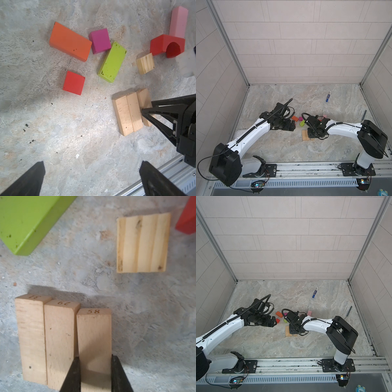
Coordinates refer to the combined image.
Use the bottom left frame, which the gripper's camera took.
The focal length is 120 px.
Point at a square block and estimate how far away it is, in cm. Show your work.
Position in the image: (143, 241)
Edges: (117, 242), (167, 243)
Span in the image = √((167 - 117)² + (243 - 242)²) = 50 px
True span ≈ 2.9 cm
Distance from the camera = focal length × true span / span in the image = 120 × 2.9 / 50 = 7.0 cm
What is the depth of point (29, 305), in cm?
9.4
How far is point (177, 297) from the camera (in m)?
0.09
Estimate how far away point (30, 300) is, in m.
0.09
